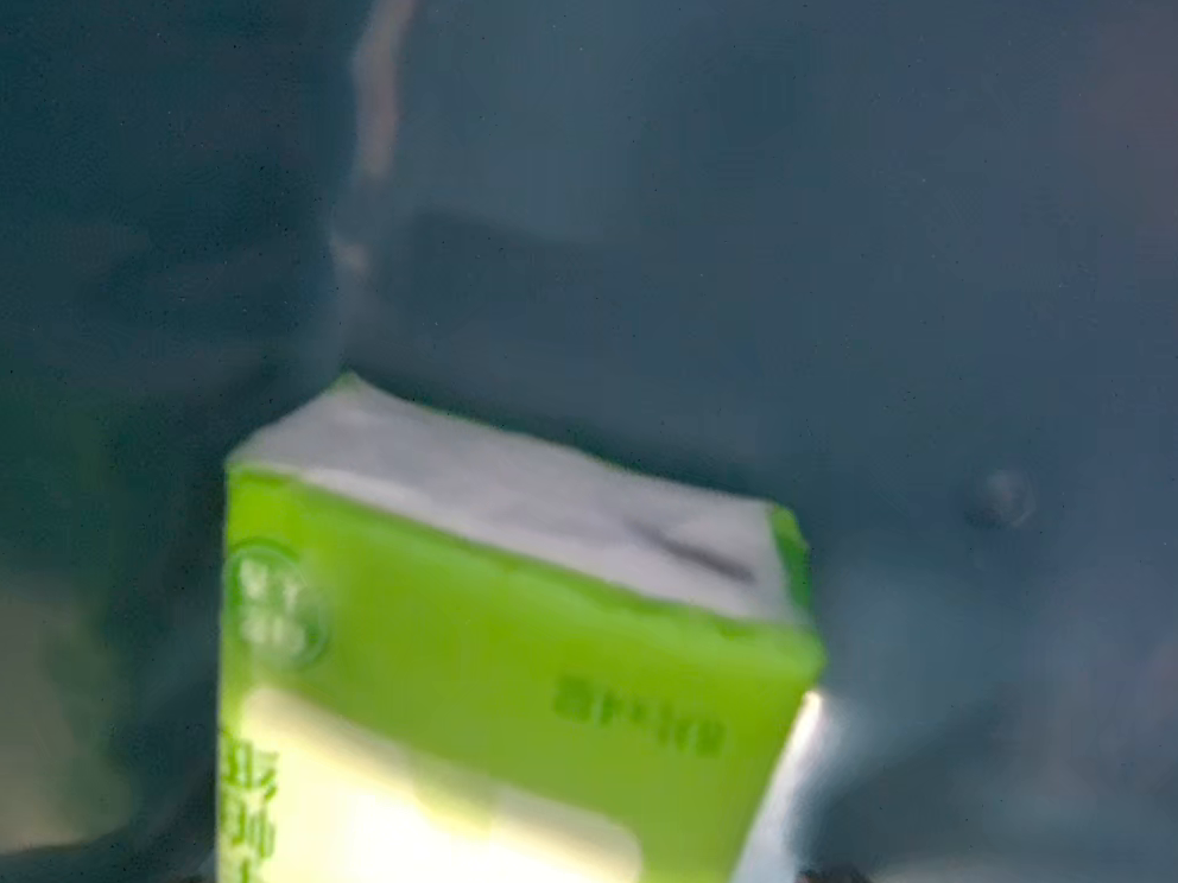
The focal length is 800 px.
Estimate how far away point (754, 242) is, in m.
0.076
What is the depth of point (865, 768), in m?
0.092
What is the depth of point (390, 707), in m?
0.071
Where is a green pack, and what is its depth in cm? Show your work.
Location: (525, 650)
Edge pixels: (222, 655), (734, 864)
Span in the image = sqrt((734 - 222)**2 + (864 - 655)**2) = 553 px
True span ~ 4.9 cm
Distance = focal length * true span / span in the image = 800 * 4.9 / 553 = 7.1 cm
